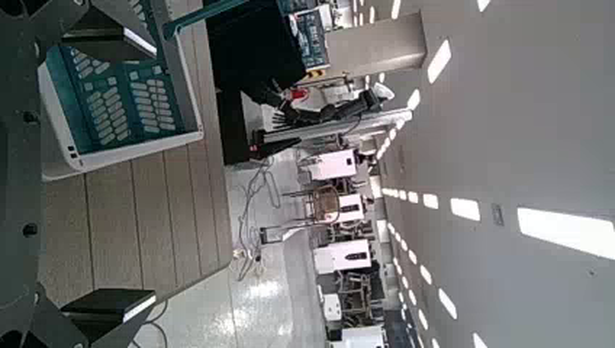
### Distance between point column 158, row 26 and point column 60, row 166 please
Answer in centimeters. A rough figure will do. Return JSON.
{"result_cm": 23}

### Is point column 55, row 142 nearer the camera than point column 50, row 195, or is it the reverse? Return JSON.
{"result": "point column 55, row 142"}

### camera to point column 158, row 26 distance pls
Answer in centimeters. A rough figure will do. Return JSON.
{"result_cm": 39}

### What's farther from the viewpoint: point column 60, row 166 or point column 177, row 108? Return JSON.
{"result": "point column 177, row 108"}

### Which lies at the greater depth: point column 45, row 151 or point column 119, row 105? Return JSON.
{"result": "point column 119, row 105"}

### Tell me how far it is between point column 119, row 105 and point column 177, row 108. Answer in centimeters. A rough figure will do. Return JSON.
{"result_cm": 8}

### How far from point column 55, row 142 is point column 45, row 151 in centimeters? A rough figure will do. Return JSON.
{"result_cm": 1}

